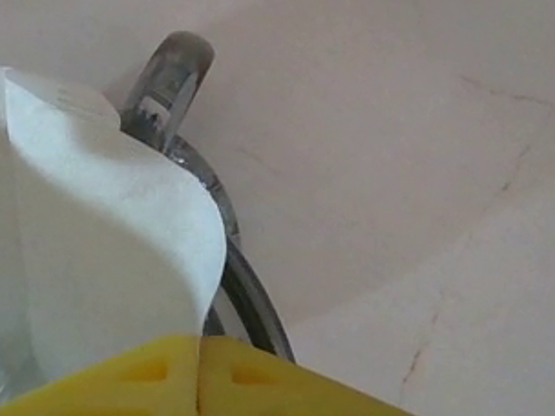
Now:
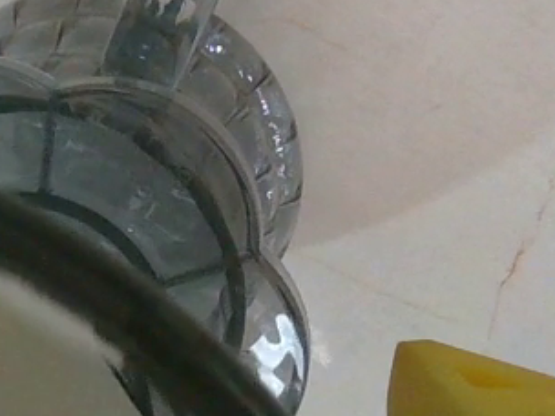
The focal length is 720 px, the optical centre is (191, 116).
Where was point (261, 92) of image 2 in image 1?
[213, 200]
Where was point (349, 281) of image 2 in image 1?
hidden
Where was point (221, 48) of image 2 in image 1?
[183, 160]
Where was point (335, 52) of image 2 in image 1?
[272, 176]
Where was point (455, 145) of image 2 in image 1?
[365, 258]
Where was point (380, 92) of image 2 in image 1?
[306, 210]
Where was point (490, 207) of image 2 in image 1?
[393, 312]
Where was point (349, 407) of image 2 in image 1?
out of view
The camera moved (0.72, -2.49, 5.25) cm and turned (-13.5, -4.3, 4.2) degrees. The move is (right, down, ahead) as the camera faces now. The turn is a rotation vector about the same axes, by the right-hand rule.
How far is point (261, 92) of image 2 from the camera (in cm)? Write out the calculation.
Same point in image 1: (213, 200)
Lens distortion: small
Corrected for the turn = (213, 200) rotated by (13.5, 4.3, -4.2) degrees = (267, 26)
Parallax in y = 26 - 92 = -66 px
Pixels from centre = 26 - 116 = -90 px
Depth = (focal length · move down - pixels from centre · move ahead) / parallax = (720 · (-2.49) - (-90) · 5.25) / (-66) = (-1792.8 - (-472.5)) / (-66) = -1320.3 / (-66) = 20.0 cm
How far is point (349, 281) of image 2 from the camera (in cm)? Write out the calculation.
Same point in image 1: hidden, so can't triangulate
Estimated depth ≈ 22.9 cm
